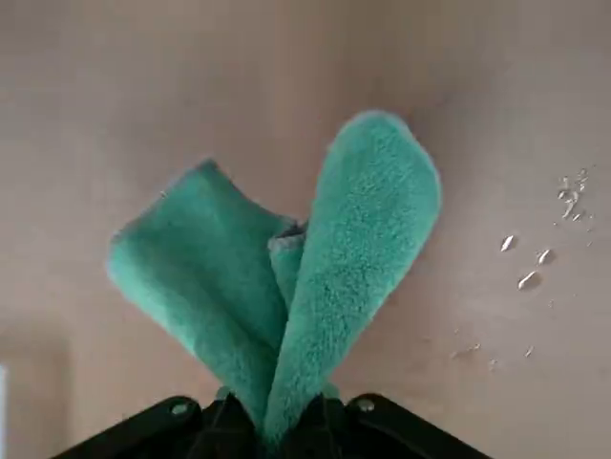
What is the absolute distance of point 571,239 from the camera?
302 mm

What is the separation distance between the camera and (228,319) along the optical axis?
0.179m

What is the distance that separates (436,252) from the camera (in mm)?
308

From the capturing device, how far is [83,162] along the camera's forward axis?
0.285 meters

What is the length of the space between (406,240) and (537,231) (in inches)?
8.13

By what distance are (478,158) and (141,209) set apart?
267 mm

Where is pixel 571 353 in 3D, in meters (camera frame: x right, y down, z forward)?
(0.246, 0.114, 0.341)

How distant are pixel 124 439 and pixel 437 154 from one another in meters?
0.258

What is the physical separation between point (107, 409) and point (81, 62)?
32.1 centimetres

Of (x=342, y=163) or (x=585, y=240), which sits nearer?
(x=342, y=163)

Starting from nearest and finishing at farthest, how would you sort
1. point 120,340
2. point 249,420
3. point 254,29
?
point 249,420 < point 254,29 < point 120,340

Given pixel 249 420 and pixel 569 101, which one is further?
pixel 569 101

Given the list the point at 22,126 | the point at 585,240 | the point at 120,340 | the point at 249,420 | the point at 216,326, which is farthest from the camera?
the point at 120,340

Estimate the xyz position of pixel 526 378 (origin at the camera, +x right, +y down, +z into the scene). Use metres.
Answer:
(0.211, 0.141, 0.351)

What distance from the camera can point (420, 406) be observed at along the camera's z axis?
36.5cm

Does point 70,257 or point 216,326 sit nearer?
point 216,326

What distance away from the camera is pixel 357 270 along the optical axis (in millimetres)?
151

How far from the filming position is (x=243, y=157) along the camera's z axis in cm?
28.2

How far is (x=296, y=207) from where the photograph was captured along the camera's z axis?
29.6 centimetres

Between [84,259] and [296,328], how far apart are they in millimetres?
248

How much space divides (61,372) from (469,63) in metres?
0.444

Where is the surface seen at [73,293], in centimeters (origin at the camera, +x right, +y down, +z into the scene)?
(-20.7, 5.5, 32.4)

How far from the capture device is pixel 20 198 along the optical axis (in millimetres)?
295
